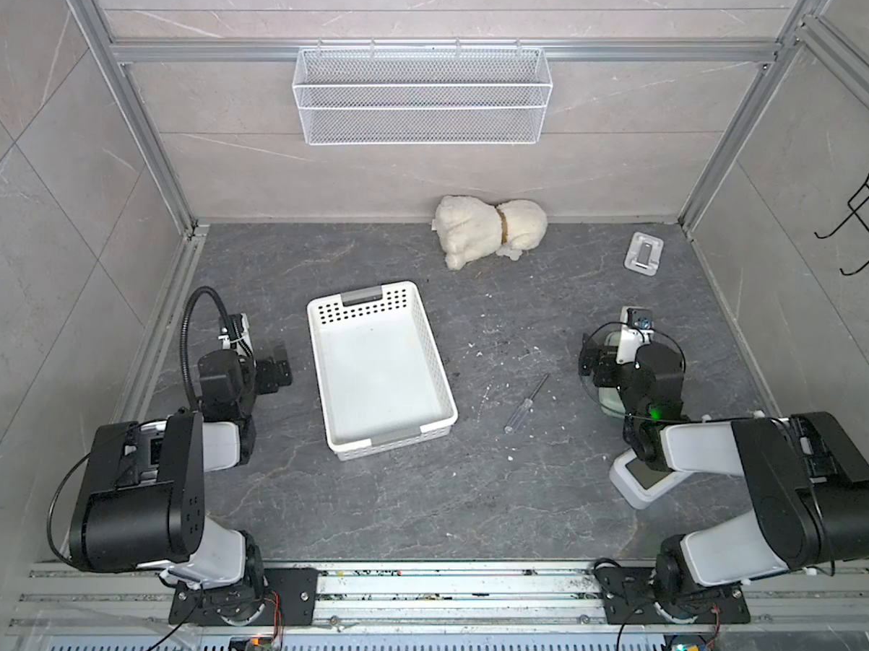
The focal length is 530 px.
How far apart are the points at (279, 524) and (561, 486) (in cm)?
45.2
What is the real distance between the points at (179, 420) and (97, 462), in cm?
7.4
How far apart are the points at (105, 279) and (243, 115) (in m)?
0.407
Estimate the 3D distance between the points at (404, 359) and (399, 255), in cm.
26.4
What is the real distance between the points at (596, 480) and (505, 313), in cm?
34.9
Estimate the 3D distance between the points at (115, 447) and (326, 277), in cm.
66.7
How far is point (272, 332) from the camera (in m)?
1.042
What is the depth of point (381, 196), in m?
1.220
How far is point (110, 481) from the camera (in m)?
0.464
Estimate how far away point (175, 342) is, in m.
1.034
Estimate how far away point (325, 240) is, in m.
1.204
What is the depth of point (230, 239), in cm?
121.0
